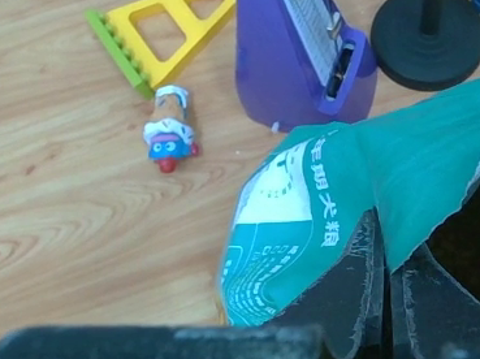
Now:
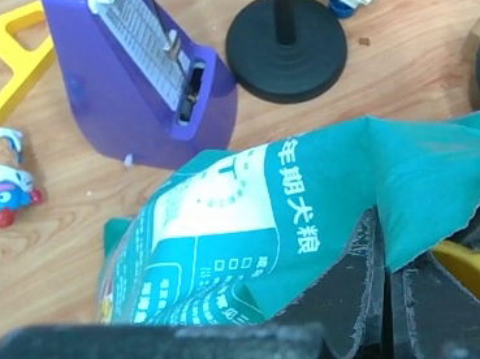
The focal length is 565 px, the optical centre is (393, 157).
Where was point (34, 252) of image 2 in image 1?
[187, 199]
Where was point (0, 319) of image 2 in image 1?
[155, 252]
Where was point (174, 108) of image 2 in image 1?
[325, 84]
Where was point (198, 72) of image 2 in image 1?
[347, 52]
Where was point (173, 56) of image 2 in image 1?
[333, 36]
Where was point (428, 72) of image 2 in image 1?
out of view
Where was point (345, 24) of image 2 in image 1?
out of view
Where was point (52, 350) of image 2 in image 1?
on the gripper
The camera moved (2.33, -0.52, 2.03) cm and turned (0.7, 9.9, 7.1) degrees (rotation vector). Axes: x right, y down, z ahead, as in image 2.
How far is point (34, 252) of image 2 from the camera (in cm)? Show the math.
In image 1: (187, 199)
Lens distortion: too large to triangulate
Depth by eye ≈ 43.7 cm
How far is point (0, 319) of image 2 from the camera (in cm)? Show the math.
In image 1: (155, 252)
Lens distortion: too large to triangulate
Depth by eye ≈ 41.8 cm
